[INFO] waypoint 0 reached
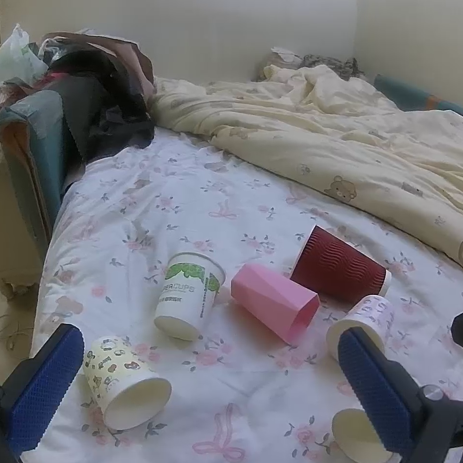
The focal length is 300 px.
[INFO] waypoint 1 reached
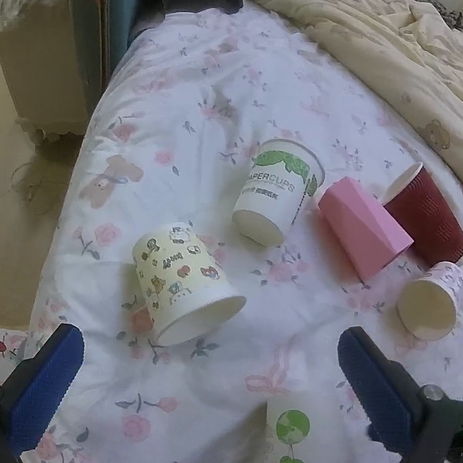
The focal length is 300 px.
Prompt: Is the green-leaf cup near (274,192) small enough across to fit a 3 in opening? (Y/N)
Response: Y

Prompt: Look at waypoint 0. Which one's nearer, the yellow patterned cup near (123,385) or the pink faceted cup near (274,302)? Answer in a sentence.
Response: The yellow patterned cup is the nearer one.

